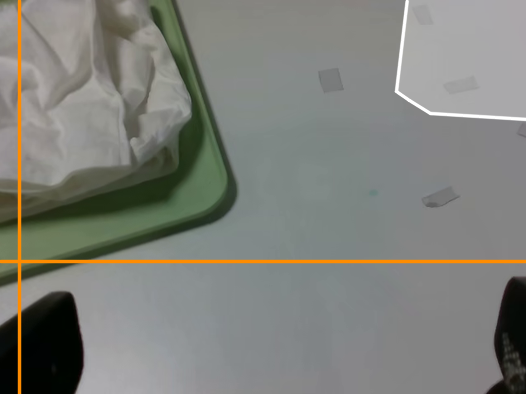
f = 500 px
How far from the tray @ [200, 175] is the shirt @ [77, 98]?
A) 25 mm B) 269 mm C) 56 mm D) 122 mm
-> D
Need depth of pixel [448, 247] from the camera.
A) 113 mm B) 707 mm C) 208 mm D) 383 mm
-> D
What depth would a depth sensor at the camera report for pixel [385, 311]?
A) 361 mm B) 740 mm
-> A
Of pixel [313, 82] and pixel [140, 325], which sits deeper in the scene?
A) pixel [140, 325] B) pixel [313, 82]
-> B
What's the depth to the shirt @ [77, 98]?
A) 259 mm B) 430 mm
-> B
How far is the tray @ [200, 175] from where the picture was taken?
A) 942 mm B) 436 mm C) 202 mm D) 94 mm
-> B
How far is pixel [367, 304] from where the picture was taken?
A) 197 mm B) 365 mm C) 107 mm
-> B
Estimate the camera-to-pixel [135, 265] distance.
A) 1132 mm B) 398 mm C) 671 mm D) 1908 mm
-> B
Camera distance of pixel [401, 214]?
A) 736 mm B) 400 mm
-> B
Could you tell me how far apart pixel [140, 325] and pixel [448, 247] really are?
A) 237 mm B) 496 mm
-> A
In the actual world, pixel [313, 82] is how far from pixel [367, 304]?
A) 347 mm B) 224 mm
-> B
